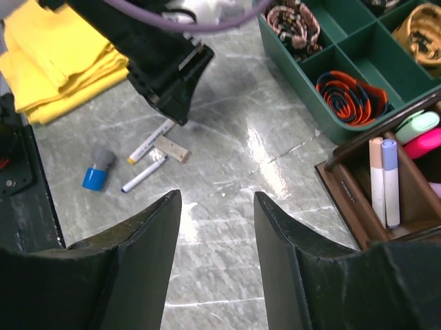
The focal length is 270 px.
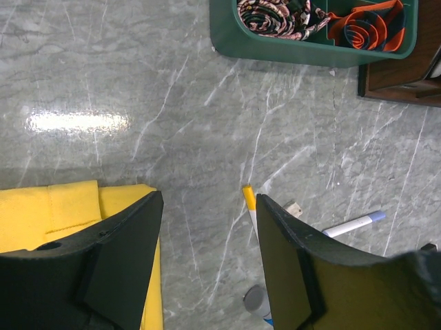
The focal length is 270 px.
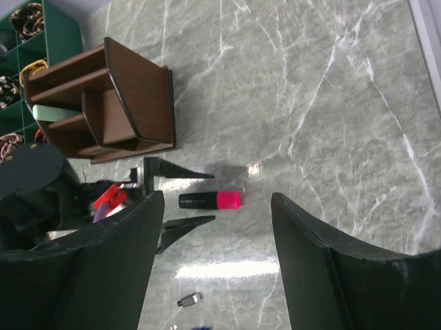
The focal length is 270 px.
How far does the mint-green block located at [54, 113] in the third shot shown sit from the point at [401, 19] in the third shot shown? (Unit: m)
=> 0.523 meters
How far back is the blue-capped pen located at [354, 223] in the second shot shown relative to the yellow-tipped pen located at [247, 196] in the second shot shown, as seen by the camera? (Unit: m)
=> 0.067 meters
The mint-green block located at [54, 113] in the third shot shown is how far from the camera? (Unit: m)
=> 0.440 meters
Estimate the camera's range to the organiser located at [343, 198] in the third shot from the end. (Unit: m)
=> 0.336 meters
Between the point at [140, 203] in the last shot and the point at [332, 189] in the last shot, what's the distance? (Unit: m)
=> 0.302 meters
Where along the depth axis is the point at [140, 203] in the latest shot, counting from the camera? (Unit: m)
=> 0.122 meters
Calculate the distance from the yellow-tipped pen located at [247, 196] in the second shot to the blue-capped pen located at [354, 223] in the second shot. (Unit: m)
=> 0.188 meters
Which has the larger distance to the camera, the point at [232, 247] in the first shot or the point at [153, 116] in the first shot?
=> the point at [153, 116] in the first shot
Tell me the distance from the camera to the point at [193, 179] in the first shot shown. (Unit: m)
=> 0.402 meters
